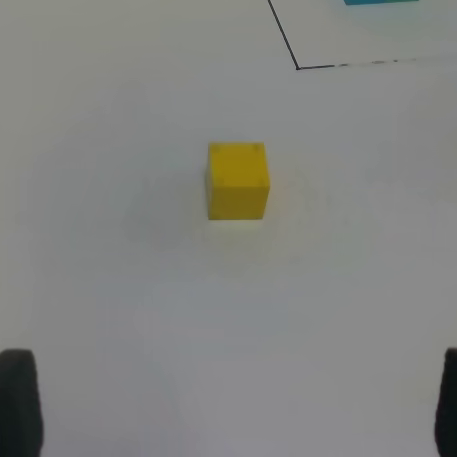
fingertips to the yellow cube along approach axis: 11 in
